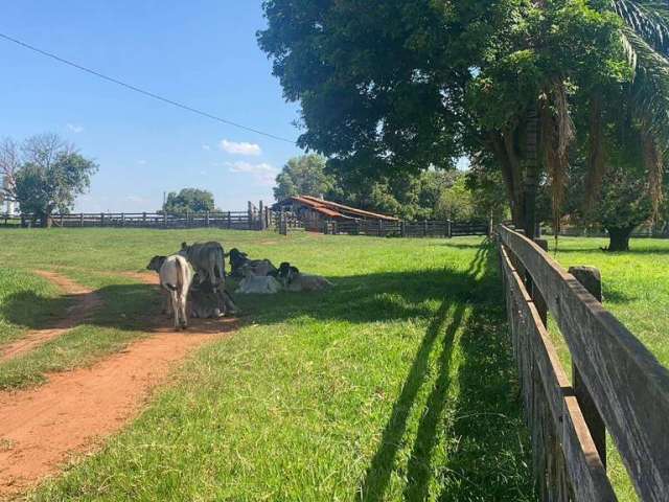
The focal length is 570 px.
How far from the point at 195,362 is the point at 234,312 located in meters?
4.01

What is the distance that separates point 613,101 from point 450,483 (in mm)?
10542

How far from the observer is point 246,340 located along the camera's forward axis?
7879 mm

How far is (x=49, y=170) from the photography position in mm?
53656

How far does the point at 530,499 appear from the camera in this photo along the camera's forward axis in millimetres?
3350

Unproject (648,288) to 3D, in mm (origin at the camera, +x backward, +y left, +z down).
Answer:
(-12969, -7144, 844)

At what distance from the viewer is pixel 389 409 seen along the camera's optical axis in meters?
4.84

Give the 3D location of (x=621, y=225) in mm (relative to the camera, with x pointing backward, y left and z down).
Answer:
(-25922, -13044, -1164)

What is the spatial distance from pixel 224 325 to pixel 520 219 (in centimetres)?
730

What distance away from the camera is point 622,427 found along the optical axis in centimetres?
132

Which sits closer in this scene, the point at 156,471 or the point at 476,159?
the point at 156,471

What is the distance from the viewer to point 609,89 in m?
11.4

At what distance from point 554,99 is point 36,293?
11.2 meters

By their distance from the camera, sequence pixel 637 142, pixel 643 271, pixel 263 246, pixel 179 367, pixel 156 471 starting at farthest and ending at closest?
pixel 263 246
pixel 643 271
pixel 637 142
pixel 179 367
pixel 156 471

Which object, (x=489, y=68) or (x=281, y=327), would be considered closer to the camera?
(x=281, y=327)

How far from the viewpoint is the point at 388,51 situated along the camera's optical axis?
11.6 metres

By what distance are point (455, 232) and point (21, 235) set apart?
1233 inches

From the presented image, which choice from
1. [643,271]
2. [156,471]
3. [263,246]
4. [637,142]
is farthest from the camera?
[263,246]

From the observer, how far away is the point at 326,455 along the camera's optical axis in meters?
3.96

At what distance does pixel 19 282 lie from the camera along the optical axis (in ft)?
41.4

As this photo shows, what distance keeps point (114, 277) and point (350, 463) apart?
13414 mm

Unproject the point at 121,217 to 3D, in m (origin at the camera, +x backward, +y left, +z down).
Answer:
(-49.31, 18.40, -2.94)

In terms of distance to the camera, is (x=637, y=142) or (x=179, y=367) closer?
(x=179, y=367)
